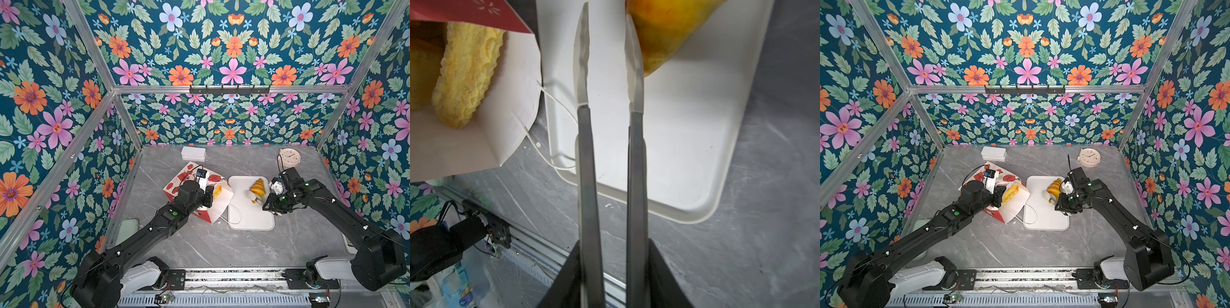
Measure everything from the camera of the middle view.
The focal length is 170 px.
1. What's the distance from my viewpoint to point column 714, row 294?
8.5 inches
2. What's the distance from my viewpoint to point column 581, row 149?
3.2 inches
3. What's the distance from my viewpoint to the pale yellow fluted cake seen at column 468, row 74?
9.6 inches
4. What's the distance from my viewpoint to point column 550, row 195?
12.2 inches
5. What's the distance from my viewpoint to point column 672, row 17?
4.5 inches
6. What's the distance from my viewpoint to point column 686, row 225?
8.1 inches
